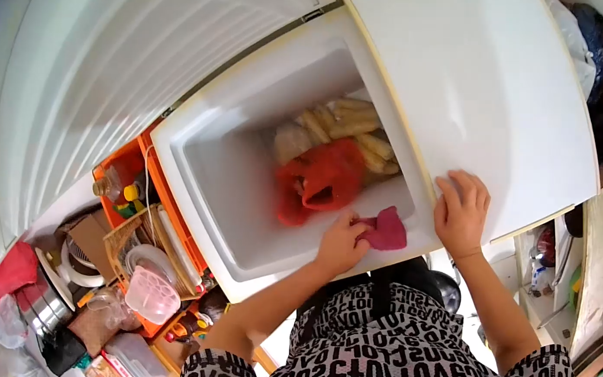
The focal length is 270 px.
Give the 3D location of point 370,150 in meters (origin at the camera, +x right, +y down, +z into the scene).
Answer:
(0.254, -0.142, 0.968)

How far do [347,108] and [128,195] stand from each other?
0.869 metres

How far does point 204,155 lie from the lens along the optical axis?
28.19 inches

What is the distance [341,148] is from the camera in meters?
0.937

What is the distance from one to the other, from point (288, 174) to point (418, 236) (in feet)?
1.576

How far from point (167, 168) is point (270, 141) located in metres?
0.473

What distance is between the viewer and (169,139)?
0.634 metres

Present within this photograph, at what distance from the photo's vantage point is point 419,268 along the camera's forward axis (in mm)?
591

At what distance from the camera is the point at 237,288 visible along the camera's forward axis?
66.5cm

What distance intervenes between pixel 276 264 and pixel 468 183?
1.514 feet

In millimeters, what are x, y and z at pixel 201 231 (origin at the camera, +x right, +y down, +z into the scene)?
(-261, 107, 653)

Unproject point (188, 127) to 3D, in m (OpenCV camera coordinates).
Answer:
(-0.284, -0.153, 0.614)

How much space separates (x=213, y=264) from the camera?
0.668 m

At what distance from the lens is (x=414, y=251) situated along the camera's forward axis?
0.477 m

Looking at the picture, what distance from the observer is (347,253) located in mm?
467

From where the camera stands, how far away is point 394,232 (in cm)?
49.2
